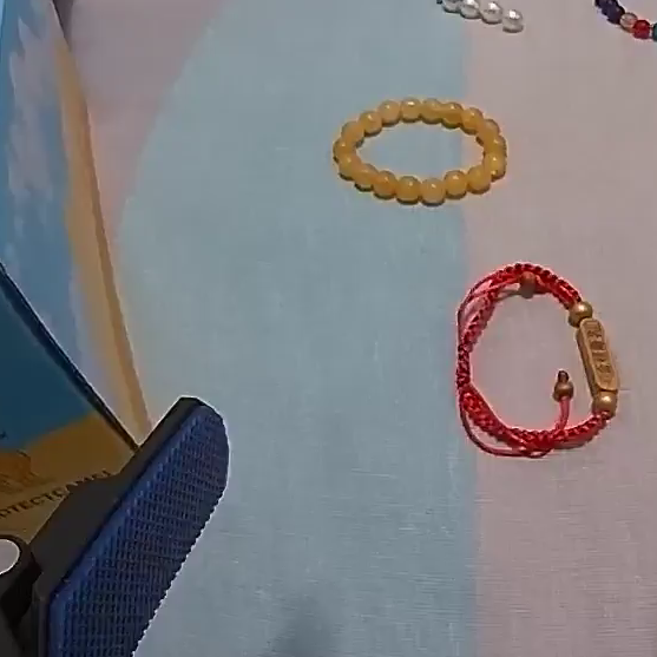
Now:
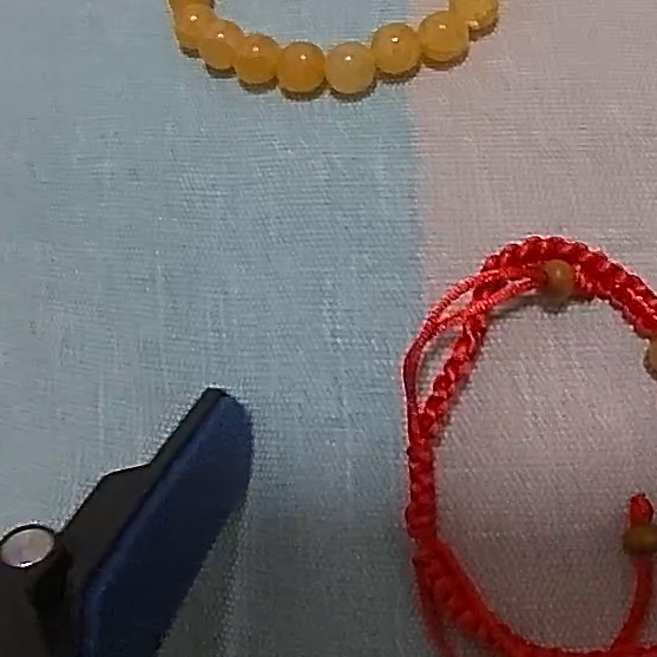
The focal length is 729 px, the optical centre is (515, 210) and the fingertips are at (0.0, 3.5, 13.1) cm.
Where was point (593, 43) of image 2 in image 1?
[553, 184]
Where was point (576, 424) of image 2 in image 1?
[536, 342]
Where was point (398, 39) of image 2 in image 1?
[456, 177]
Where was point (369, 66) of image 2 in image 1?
[442, 190]
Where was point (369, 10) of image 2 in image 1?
[441, 162]
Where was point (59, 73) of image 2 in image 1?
[268, 181]
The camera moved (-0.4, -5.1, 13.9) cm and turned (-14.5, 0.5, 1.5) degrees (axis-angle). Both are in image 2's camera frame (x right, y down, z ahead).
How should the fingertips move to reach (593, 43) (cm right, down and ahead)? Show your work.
Same point in image 1: (553, 184)
Lens distortion: small
Without the rotation = (553, 184) rotated by (14.5, -0.5, -1.5) degrees = (545, -7)
Parallax in y = -7 - 43 = -50 px
Pixels from centre = -7 - 210 = -217 px
Depth = (focal length * move down - pixels from centre * move ahead) / parallax = (729 * (-5.1) - (-217) * 13.9) / (-50) = (-3717.9 - (-3016.3)) / (-50) = -701.6 / (-50) = 14.0 cm
Right of the camera = (x - centre x) * depth / focal length = (593 - 515) * 14.0 / 729 = 1.5 cm
Down from the camera = (y - centre y) * depth / focal length = (43 - 210) * 14.0 / 729 = -3.2 cm
From the fingertips = (right, down, depth) - fingertips = (1.5, -3.2, 14.0) - (0.0, 3.5, 13.1) = (1.5, -6.7, 0.9) cm
Would closing now pinch that exact spot? no
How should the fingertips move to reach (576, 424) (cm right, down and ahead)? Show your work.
Same point in image 1: (536, 342)
Lens distortion: small
Without the rotation = (536, 342) rotated by (14.5, -0.5, -1.5) degrees = (530, 156)
Parallax in y = 156 - 424 = -268 px
Pixels from centre = 156 - 210 = -54 px
Depth = (focal length * move down - pixels from centre * move ahead) / parallax = (729 * (-5.1) - (-54) * 13.9) / (-268) = (-3717.9 - (-750.6)) / (-268) = -2967.3 / (-268) = 11.1 cm
Right of the camera: about 1.0 cm
Down from the camera: about 3.4 cm
From the fingertips = (right, down, depth) - fingertips = (1.0, 3.4, 11.1) - (0.0, 3.5, 13.1) = (1.0, -0.1, -2.0) cm
Would closing now pinch that exact spot? yes
